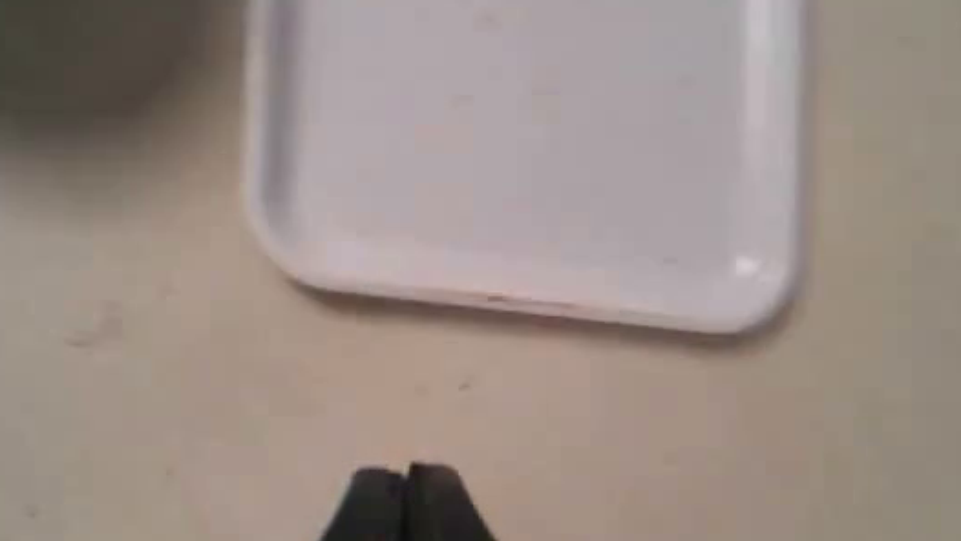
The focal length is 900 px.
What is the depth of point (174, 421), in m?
0.30
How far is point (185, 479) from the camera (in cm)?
30.5
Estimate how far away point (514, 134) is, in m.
0.32
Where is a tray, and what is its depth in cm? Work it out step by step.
Position in the image: (527, 95)
Edges: (253, 105), (798, 112)
Size in the image = √((798 − 253)² + (112 − 105)²) = 545 px
Actual size ≈ 19.8 cm
Depth = focal length × actual size / size in the image = 900 × 19.8 / 545 = 32.7 cm
